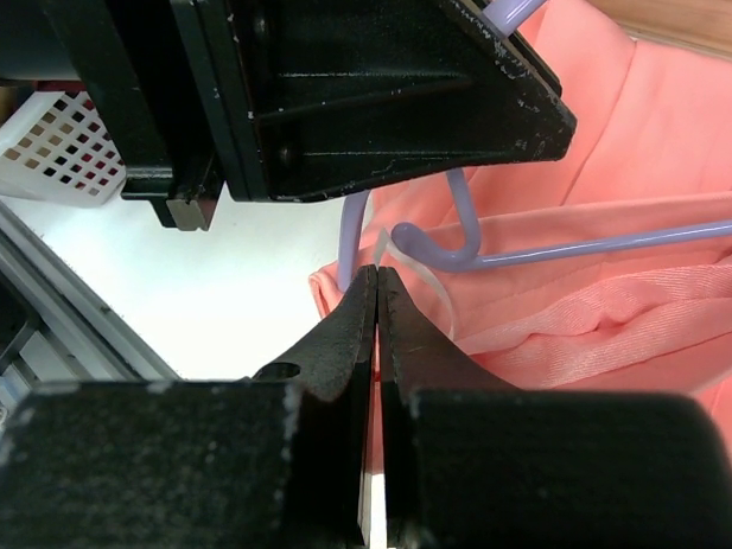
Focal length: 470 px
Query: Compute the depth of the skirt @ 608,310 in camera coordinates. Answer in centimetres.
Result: Its depth is about 24.9 cm.
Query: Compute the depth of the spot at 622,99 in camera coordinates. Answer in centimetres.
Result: Its depth is about 27.3 cm.
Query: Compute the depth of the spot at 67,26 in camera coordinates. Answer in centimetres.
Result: Its depth is about 7.7 cm.
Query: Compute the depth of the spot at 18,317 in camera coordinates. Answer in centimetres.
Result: Its depth is about 36.5 cm.
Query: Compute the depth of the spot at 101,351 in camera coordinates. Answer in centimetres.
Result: Its depth is about 33.8 cm.
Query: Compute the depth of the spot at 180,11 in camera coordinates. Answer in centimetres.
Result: Its depth is about 8.0 cm.
